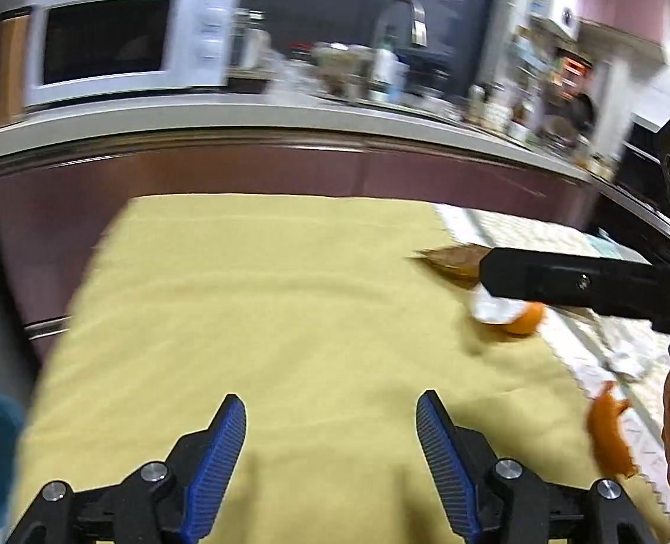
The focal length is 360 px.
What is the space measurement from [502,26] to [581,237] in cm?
161.4

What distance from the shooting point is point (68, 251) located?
0.50 m

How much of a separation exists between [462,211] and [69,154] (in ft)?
1.95

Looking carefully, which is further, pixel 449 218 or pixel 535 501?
pixel 449 218

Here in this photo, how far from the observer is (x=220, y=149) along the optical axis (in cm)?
57.8

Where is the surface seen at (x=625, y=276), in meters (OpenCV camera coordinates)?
(0.093, -0.001, 0.089)

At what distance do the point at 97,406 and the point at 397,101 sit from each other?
57.60 inches

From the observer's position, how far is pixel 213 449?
82 millimetres

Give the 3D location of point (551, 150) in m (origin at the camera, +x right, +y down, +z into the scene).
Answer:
(1.289, -0.758, 1.811)

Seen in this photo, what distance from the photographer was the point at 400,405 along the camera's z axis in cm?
18.6

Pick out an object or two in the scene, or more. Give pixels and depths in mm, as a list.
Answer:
- brown wrapper (450, 263): 328 mm
- orange peel (524, 322): 258 mm
- bare yellow cloth (268, 304): 240 mm

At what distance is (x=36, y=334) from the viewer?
52.3cm

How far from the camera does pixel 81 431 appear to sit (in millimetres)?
127

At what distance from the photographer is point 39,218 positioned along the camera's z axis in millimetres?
444

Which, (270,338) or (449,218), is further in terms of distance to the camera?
(449,218)

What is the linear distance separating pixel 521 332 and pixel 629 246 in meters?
1.75

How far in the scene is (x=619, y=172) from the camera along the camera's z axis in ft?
5.35

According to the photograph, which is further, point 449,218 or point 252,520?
point 449,218
